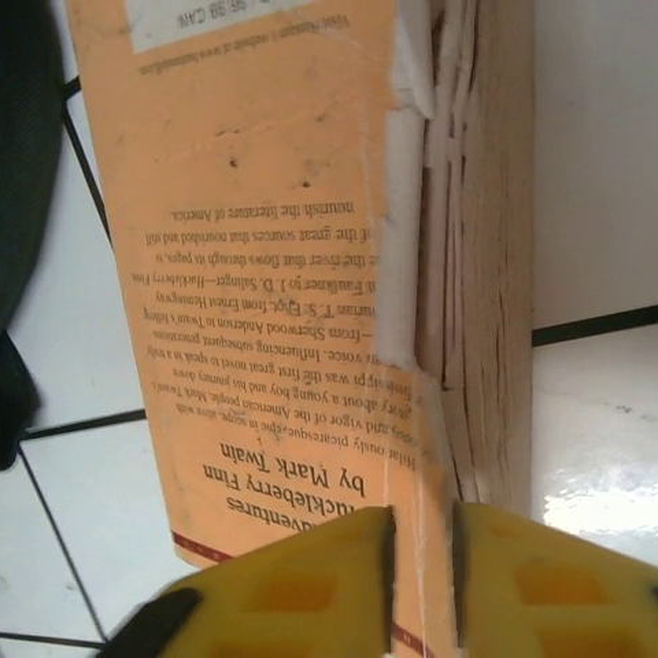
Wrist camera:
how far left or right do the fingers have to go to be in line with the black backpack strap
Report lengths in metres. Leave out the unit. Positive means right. -0.162
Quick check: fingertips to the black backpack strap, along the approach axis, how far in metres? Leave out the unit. 0.108
